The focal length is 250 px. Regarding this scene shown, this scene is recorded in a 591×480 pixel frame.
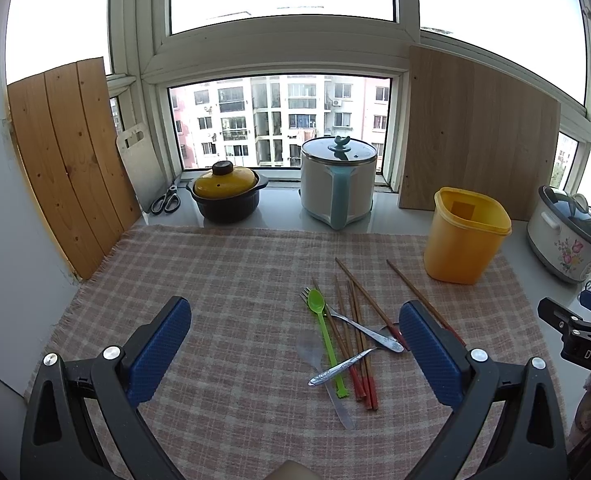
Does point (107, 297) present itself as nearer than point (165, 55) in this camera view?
Yes

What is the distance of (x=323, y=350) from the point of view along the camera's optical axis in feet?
1.066

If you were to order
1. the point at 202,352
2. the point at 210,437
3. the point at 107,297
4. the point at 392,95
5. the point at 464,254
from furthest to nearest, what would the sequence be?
the point at 392,95
the point at 107,297
the point at 464,254
the point at 202,352
the point at 210,437

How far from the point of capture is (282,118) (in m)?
0.632

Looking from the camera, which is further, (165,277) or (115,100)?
(115,100)

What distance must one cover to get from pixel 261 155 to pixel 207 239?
0.328 meters

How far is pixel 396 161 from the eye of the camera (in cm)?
61.5

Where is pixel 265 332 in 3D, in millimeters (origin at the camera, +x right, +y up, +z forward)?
(-43, -135, 350)

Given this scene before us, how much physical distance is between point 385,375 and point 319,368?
0.091 meters

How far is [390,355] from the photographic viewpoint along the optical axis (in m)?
0.309

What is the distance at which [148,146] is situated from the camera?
1.939ft

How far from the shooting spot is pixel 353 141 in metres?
0.554

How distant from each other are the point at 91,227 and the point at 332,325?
52.7 centimetres

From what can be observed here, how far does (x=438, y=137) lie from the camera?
0.492 metres

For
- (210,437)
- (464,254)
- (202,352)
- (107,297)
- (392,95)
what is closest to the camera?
(210,437)

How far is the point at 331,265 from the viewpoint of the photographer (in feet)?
1.483

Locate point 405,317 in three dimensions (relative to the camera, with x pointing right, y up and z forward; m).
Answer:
(0.049, -0.035, 0.101)

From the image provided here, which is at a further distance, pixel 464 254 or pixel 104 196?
pixel 104 196

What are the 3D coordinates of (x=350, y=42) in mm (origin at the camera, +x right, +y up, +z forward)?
(125, 439, 427)

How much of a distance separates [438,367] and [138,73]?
0.801 metres

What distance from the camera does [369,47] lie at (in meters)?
0.427

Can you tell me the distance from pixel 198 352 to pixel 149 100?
651 millimetres

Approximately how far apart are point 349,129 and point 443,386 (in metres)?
0.675
